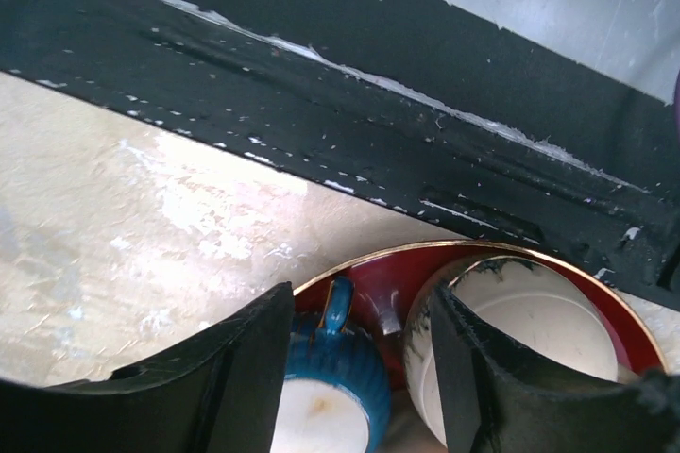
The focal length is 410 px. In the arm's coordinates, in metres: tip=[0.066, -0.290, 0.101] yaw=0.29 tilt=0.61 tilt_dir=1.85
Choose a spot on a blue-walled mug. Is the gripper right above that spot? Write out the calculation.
Blue-walled mug: pixel (334, 410)
Going straight down, the gripper lands at: (366, 234)
Error right in the picture ≈ -0.014 m
Error up in the picture ≈ -0.068 m
Picture right, in the arm's axes = (cos(yaw), sin(yaw)) = (cos(0.29), sin(0.29)) = (0.958, 0.286)
Picture up, in the arm's axes = (-sin(yaw), cos(yaw)) = (-0.286, 0.958)
Move = error right * picture right + error up * picture up = -0.014 * (0.958, 0.286) + (-0.068) * (-0.286, 0.958) = (0.006, -0.069) m
Goal = tip + move = (0.066, -0.290) + (0.006, -0.069) = (0.072, -0.359) m
Length of the move = sqrt(0.006^2 + (-0.069)^2) = 0.069 m
Lined up (within 0.02 m)? 0.069 >= 0.02, so no
